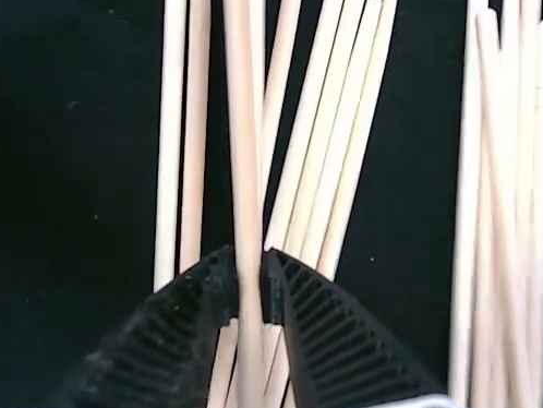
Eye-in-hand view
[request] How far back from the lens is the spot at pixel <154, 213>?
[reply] 15.3cm
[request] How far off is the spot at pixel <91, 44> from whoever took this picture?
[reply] 15.0cm
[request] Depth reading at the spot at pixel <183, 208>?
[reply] 15.2cm
